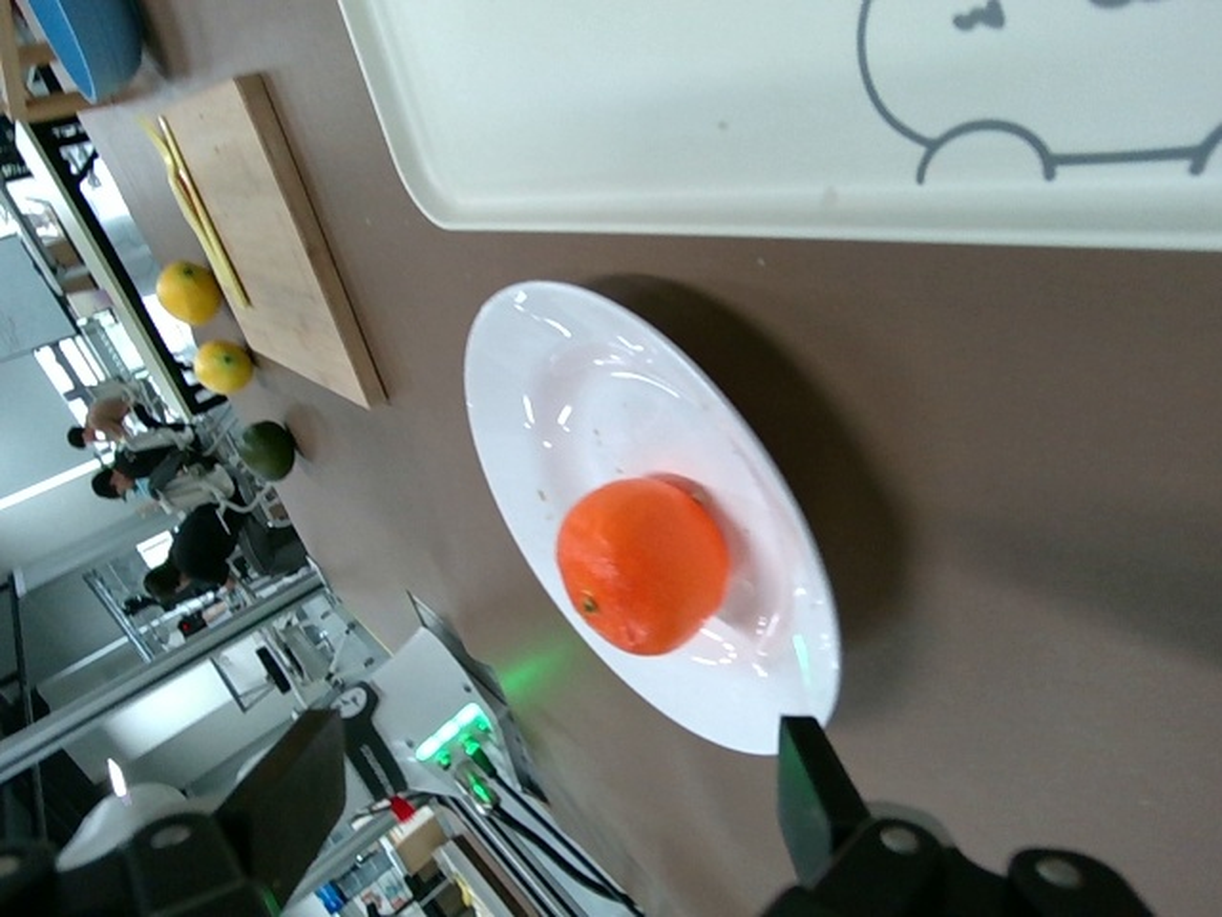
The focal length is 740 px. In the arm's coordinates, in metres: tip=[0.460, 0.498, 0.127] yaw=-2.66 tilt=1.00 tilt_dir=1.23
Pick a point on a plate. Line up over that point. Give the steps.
Plate: at (573, 411)
Going straight down, the gripper lands at: (885, 468)
Error right in the picture ≈ -0.145 m
Error up in the picture ≈ -0.056 m, after correcting for the viewing angle (in raw pixels, the point is above the landing spot)
Picture right, in the arm's axes = (cos(yaw), sin(yaw)) = (cos(-2.66), sin(-2.66)) = (-0.886, -0.463)
Picture up, in the arm's axes = (-sin(yaw), cos(yaw)) = (0.463, -0.886)
Move = error right × picture right + error up × picture up = -0.145 × (-0.886, -0.463) + (-0.056) × (0.463, -0.886) = (0.103, 0.117) m
Target = tip + move = (0.460, 0.498) + (0.103, 0.117) = (0.563, 0.615) m
Length of the move = √(0.103² + 0.117²) = 0.156 m
Lined up before the move (within 0.02 m)? 0.156 ≥ 0.02, so no
